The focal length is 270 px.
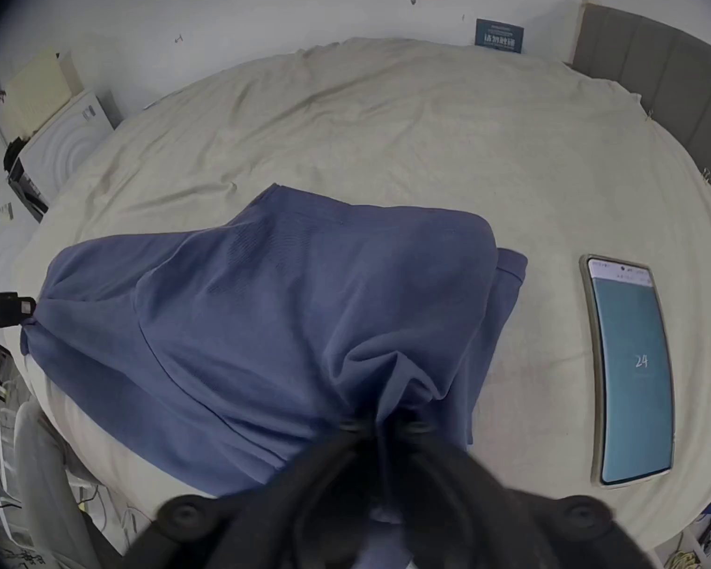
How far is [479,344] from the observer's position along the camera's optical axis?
134 millimetres

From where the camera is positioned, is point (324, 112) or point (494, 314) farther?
point (324, 112)

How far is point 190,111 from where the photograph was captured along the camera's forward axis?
0.474 m

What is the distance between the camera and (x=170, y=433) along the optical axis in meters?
0.143

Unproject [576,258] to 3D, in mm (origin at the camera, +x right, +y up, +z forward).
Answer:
(166, 21, 154)

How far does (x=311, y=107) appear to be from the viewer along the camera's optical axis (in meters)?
0.313

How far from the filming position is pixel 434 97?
0.287 meters

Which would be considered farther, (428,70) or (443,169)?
(428,70)

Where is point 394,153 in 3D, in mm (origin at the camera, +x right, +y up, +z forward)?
(35, 125, 231)

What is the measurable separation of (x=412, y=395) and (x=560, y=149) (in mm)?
299

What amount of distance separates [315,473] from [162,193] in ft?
1.201

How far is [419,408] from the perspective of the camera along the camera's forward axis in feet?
0.344

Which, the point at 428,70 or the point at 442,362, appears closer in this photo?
the point at 442,362

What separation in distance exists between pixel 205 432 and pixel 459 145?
316mm

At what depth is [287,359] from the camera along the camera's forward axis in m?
0.139

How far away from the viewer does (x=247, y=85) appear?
1.560 ft

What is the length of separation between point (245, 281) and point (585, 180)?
315mm
